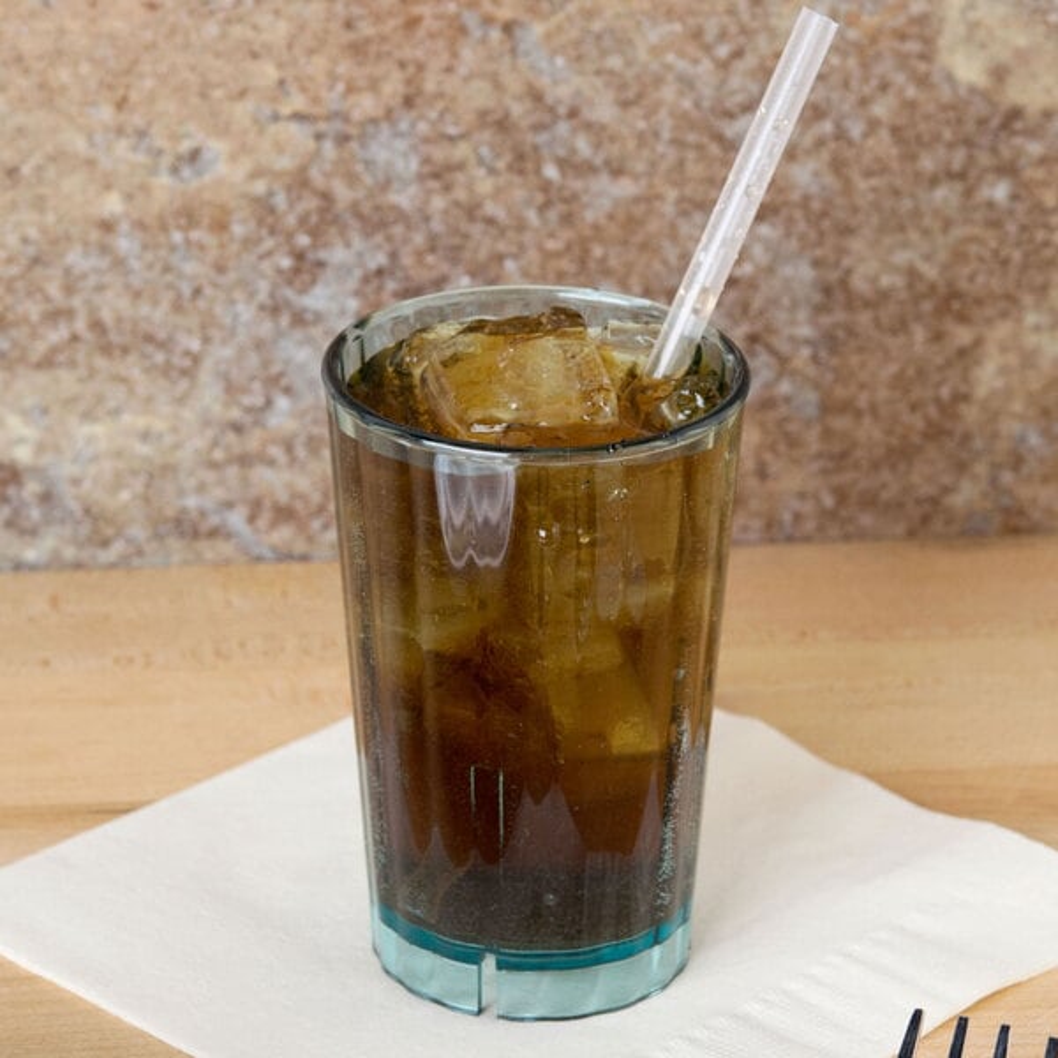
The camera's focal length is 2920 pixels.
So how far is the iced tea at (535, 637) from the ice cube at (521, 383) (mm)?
50
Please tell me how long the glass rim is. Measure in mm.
81
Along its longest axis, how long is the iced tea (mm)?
142
